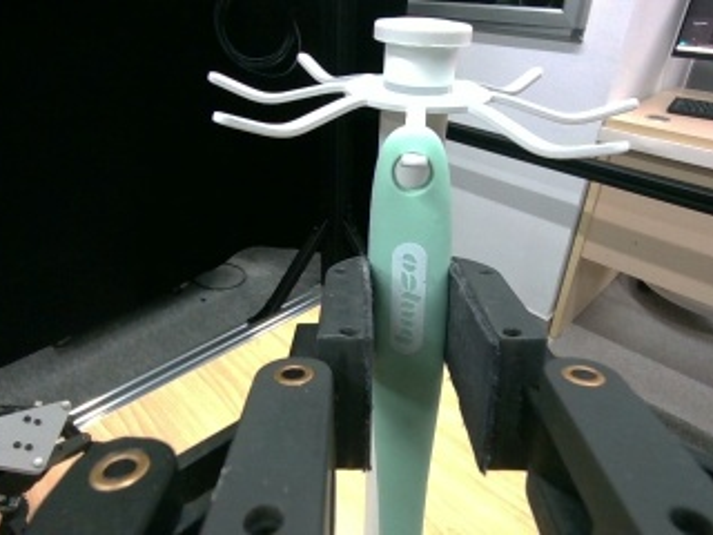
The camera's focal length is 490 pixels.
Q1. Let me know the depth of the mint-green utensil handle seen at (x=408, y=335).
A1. 10.8 cm

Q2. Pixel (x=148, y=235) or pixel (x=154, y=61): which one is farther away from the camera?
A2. Pixel (x=148, y=235)

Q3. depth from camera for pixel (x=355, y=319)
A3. 7.9 cm

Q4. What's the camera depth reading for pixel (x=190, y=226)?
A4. 159.0 cm

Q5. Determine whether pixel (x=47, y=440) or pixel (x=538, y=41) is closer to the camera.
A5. Pixel (x=47, y=440)

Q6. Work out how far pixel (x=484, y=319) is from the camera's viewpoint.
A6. 8.1 cm

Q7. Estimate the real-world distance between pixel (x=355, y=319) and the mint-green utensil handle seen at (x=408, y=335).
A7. 3.1 cm

